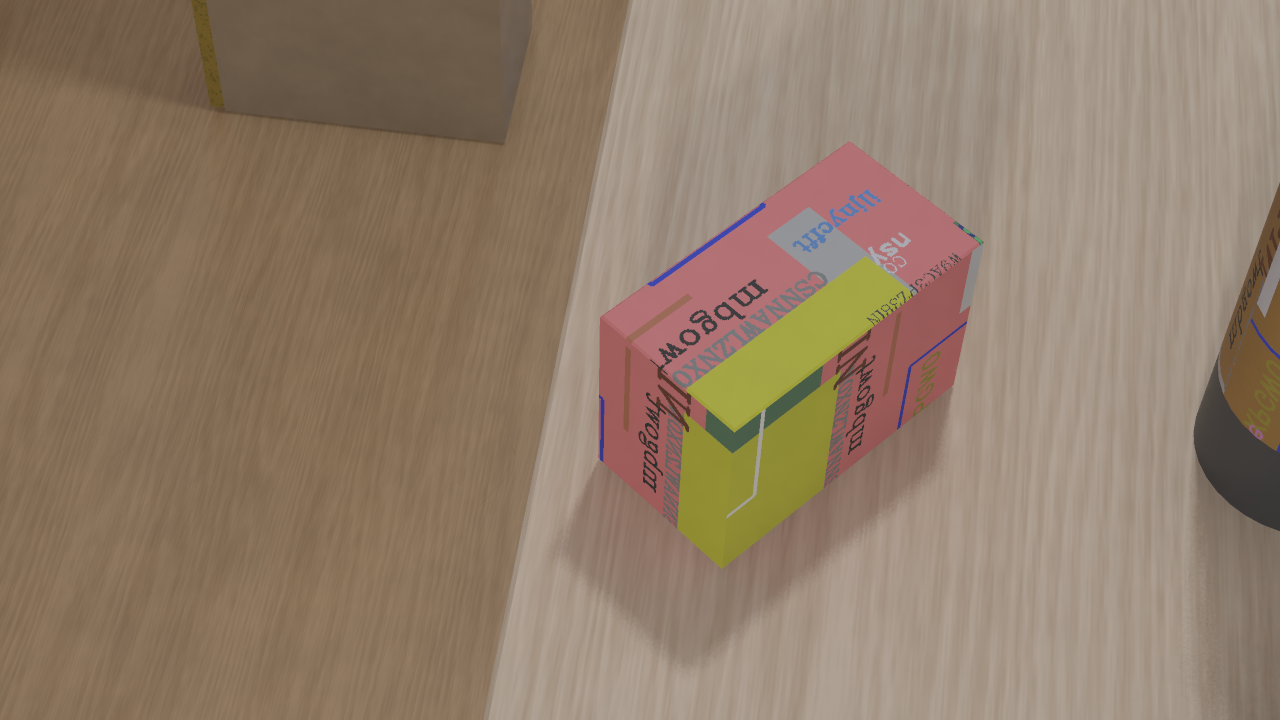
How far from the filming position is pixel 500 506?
188.5 centimetres

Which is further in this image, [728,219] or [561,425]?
[728,219]

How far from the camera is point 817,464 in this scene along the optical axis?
78.4 cm

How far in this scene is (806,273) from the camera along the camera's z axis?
757 mm

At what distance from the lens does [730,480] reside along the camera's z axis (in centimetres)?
73.9

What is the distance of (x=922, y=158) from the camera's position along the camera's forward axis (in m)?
0.901

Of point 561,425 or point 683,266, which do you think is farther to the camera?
point 561,425

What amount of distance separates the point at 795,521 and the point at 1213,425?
149 millimetres

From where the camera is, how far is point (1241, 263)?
871 mm

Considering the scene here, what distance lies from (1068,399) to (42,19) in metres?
1.614

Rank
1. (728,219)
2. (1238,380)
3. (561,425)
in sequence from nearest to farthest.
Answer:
(1238,380) → (561,425) → (728,219)

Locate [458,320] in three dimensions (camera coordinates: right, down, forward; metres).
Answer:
(-0.159, -0.035, 2.004)

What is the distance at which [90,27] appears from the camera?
2218 millimetres

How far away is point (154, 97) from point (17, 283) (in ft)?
0.812

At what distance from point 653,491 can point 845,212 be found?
0.116 metres

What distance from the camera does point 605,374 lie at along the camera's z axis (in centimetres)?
76.6

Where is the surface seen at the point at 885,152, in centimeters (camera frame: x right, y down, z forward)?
(9.7, -8.2, 90.2)
